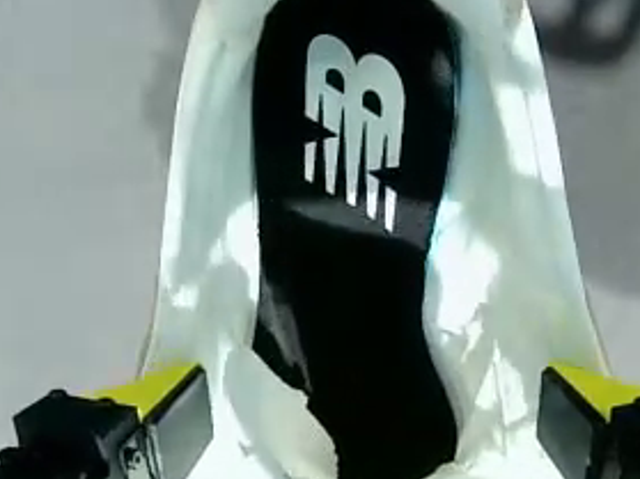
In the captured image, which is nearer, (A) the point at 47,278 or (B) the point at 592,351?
(B) the point at 592,351

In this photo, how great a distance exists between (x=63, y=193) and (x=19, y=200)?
0.030m

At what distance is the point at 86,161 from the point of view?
196 millimetres

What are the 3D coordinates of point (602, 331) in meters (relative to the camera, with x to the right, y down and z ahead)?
(0.134, 0.047, 0.204)

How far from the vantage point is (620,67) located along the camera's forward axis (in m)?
0.159

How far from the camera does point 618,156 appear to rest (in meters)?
0.173

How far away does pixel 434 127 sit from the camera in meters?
0.137

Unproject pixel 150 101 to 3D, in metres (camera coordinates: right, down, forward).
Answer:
(-0.070, -0.054, 0.184)

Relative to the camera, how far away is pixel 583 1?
0.151m

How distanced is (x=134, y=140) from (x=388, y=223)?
0.372ft

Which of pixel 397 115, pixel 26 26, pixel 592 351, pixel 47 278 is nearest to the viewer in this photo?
pixel 592 351

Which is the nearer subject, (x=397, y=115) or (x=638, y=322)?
(x=397, y=115)

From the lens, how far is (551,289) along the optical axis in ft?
0.328

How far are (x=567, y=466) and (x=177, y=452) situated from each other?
8.1 centimetres

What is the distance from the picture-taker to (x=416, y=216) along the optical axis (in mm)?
146

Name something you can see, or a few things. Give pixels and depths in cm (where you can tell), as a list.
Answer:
- black insole (354, 200): 14.7 cm
- shoe (205, 129)

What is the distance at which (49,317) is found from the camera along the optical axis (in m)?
0.231

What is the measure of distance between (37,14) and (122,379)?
0.185 meters
